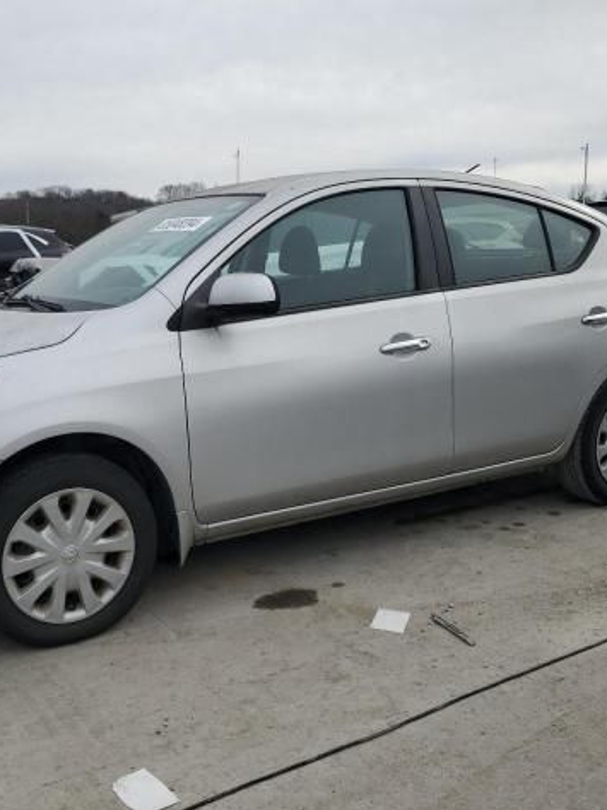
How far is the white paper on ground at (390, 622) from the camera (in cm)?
339.7
